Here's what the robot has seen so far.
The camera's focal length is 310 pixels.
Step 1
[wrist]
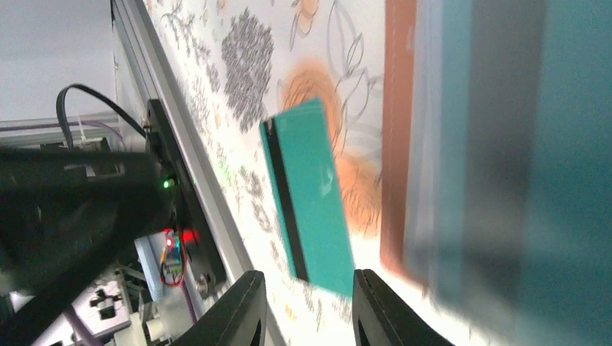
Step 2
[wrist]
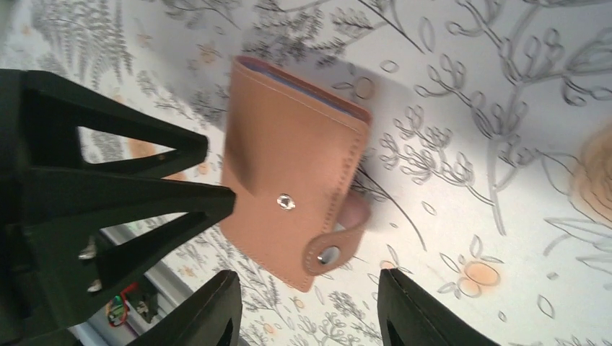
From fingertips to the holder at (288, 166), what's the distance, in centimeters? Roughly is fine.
Around 6cm to the holder at (288, 166).
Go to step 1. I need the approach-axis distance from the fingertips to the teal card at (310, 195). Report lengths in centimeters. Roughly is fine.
The teal card at (310, 195): 5cm.
